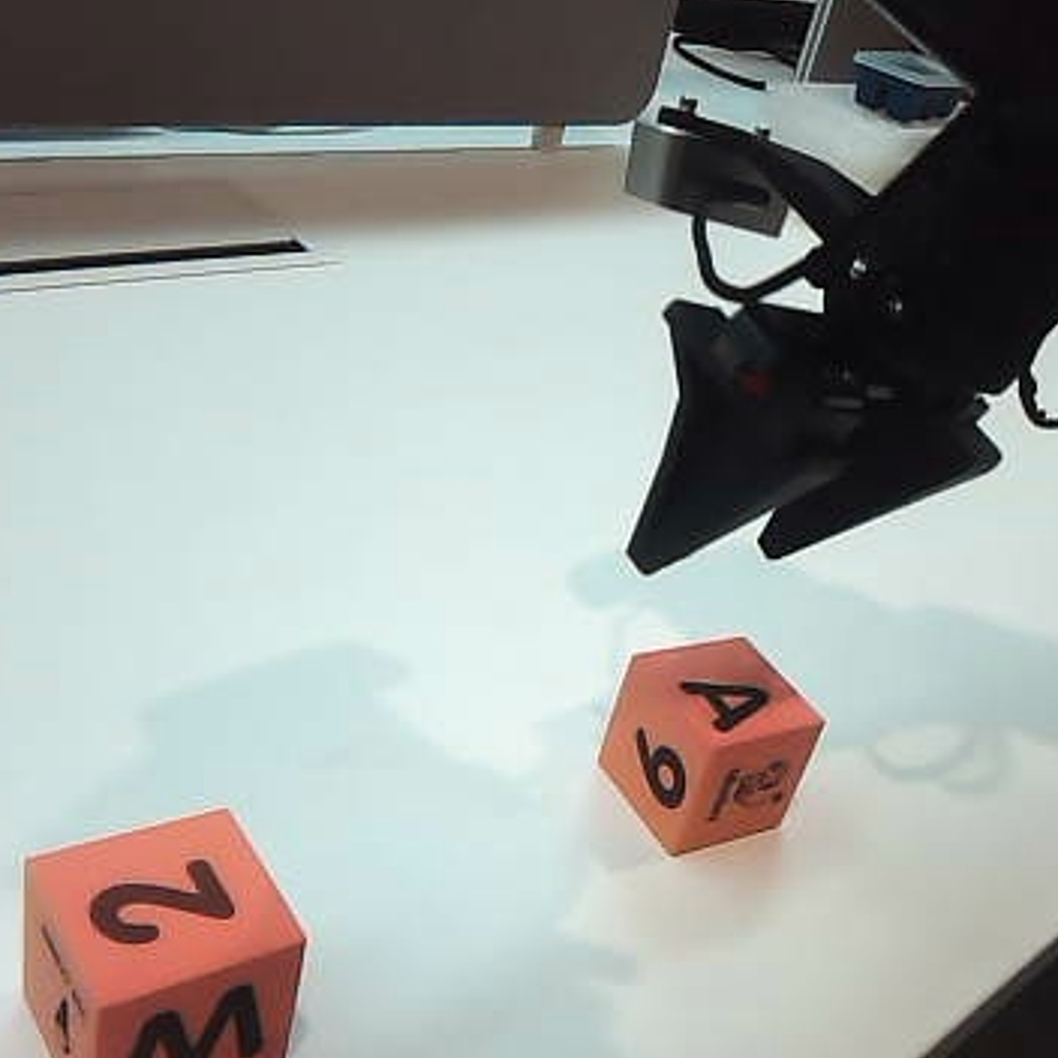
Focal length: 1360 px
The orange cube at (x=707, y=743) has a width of 8 cm.
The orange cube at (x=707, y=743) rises 5 cm from the table.
